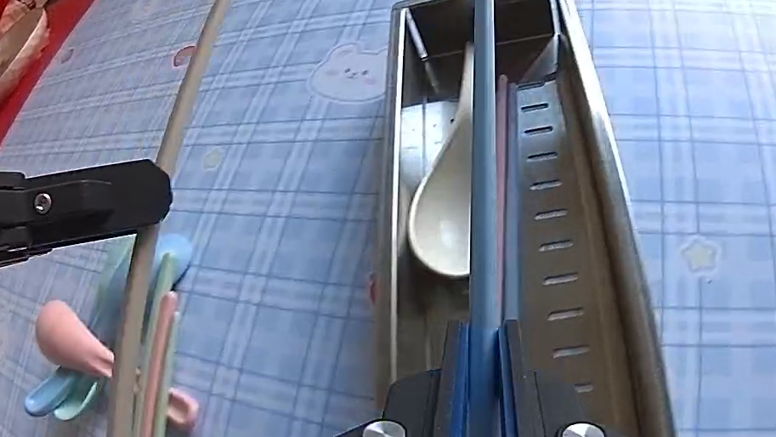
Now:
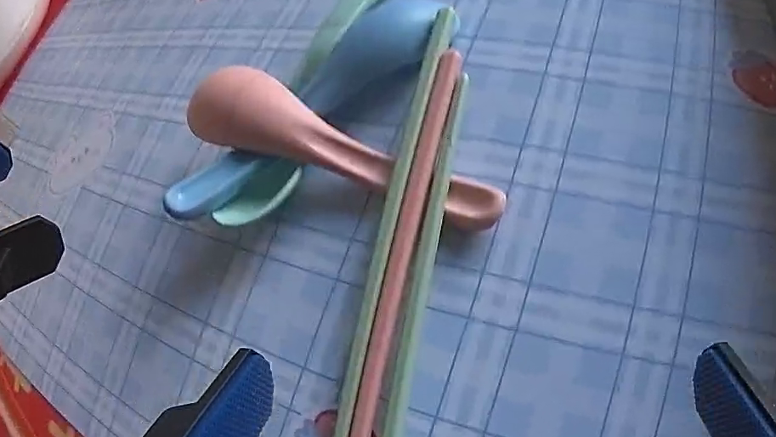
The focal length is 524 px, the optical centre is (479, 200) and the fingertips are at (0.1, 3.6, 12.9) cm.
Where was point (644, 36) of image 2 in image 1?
[309, 256]
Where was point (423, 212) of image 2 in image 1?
[154, 418]
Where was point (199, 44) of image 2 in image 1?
[53, 258]
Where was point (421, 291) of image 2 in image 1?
out of view
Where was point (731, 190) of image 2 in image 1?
[348, 399]
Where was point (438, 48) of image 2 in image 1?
[160, 291]
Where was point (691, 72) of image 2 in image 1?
[336, 290]
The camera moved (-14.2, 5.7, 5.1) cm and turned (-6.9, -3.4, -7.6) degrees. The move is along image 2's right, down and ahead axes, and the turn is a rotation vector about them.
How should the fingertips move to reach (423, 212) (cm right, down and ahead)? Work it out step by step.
In image 1: (154, 418)
Lens distortion: too large to triangulate
Depth by eye ≈ 17.8 cm
Right of the camera = (x - centre x) * depth / focal length = (423 - 479) * 17.8 / 524 = -1.9 cm
Down from the camera = (y - centre y) * depth / focal length = (212 - 200) * 17.8 / 524 = 0.4 cm
Offset = (right, down, depth) - fingertips = (-1.9, 0.4, 17.8) - (0.1, 3.6, 12.9) = (-2.0, -3.2, 4.9) cm
Between the fingers? no
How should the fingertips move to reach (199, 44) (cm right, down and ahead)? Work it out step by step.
In image 1: (53, 258)
Lens distortion: too large to triangulate
Depth by eye ≈ 26.9 cm
Right of the camera ≈ -16.6 cm
Down from the camera ≈ -9.2 cm
Offset = (right, down, depth) - fingertips = (-16.6, -9.2, 26.9) - (0.1, 3.6, 12.9) = (-16.7, -12.8, 14.0) cm
Between the fingers? no
